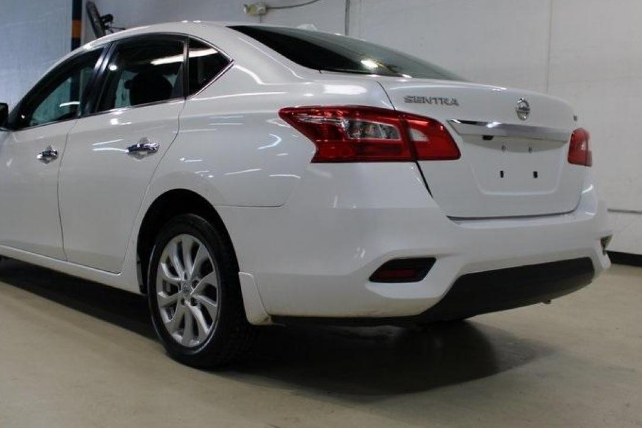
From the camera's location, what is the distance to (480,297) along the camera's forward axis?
2.35m

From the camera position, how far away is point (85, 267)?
331 centimetres

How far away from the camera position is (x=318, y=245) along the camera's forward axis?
227 centimetres

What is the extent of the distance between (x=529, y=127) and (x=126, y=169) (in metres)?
1.63

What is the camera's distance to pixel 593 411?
2.52 meters

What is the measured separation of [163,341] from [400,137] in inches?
52.2

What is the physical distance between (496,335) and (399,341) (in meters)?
0.51

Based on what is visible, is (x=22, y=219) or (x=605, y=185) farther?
(x=605, y=185)

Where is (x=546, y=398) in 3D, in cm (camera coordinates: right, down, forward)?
(81, 67, 262)

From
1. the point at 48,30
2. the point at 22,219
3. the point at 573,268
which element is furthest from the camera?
the point at 48,30

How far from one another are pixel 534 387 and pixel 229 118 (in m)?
1.52

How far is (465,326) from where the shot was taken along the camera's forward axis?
3.60m

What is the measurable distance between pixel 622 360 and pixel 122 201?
2261 millimetres

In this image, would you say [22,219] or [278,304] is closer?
[278,304]

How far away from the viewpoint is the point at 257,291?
7.96 ft

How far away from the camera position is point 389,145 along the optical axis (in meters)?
2.24

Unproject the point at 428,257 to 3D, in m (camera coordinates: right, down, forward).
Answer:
(0.33, 0.14, 2.23)

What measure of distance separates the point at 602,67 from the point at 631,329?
3.03 meters

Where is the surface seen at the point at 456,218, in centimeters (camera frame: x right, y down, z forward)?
(44, 1, 231)

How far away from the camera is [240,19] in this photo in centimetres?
936

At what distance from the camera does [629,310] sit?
4.17m

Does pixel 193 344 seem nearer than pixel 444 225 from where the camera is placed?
No

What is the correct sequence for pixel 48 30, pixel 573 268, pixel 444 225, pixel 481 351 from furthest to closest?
pixel 48 30 → pixel 481 351 → pixel 573 268 → pixel 444 225
